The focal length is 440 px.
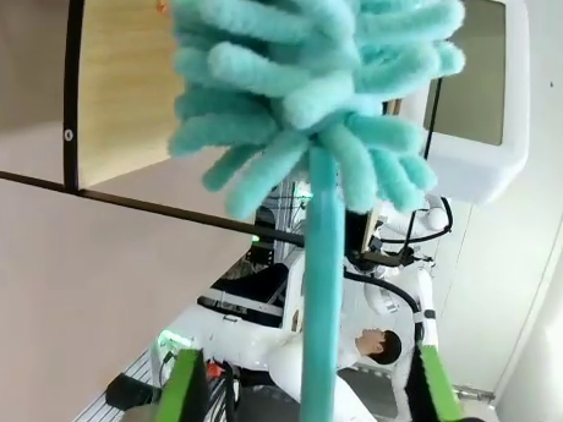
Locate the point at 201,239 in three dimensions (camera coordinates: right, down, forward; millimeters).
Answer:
(-154, 53, 843)

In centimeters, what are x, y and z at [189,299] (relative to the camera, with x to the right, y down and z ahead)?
(-18.0, 17.0, 84.1)

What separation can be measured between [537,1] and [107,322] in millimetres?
3505

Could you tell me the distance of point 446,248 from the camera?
3618mm

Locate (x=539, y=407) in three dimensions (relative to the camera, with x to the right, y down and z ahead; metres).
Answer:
(2.045, 1.528, 2.855)

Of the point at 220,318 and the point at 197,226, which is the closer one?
the point at 197,226

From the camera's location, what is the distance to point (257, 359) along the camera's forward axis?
0.968 metres

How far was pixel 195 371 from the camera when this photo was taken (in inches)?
4.96

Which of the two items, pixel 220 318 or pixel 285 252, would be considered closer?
pixel 220 318

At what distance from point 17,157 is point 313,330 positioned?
37.9 centimetres

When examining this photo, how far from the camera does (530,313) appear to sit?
3.495 meters

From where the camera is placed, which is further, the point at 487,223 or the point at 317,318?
the point at 487,223

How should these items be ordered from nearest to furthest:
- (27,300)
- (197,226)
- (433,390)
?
1. (433,390)
2. (27,300)
3. (197,226)

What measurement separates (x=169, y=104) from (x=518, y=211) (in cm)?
357.0

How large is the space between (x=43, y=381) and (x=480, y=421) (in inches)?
20.77

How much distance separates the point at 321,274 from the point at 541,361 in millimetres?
3834

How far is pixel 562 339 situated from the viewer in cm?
279.0

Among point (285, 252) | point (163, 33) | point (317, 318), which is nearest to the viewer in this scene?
point (317, 318)

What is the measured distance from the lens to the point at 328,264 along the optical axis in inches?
5.25

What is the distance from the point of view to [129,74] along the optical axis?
28.7 centimetres

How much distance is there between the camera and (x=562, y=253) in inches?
124.19

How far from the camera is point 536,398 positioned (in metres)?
2.953

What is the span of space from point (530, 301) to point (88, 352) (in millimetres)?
3875
